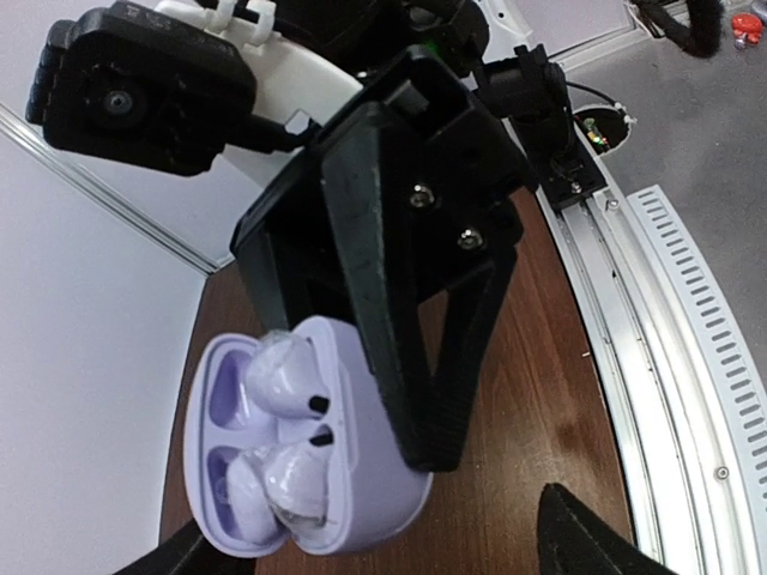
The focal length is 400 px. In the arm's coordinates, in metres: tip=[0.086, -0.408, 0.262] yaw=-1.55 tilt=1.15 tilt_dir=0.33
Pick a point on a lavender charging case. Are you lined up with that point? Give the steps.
Lavender charging case: at (376, 496)
Where the gripper would land if lowered vertically: (397, 509)
Error right in the image ≈ 0.015 m, ignoring height (the point only appears left of the landing spot because of the viewpoint)
Error up in the image ≈ -0.001 m
Image right, in the arm's axes = (cos(yaw), sin(yaw)) = (cos(-1.55), sin(-1.55)) = (0.021, -1.000)
Image up, in the arm's axes = (-sin(yaw), cos(yaw)) = (1.000, 0.021)
Move = error right × image right + error up × image up = 0.015 × (0.021, -1.000) + (-0.001) × (1.000, 0.021) = (-0.001, -0.015) m
Target = tip + move = (0.086, -0.408) + (-0.001, -0.015) = (0.085, -0.423) m
Distance to move = √((-0.001)² + (-0.015)²) = 0.015 m
Lined up (within 0.02 m)? 0.015 < 0.02, so yes
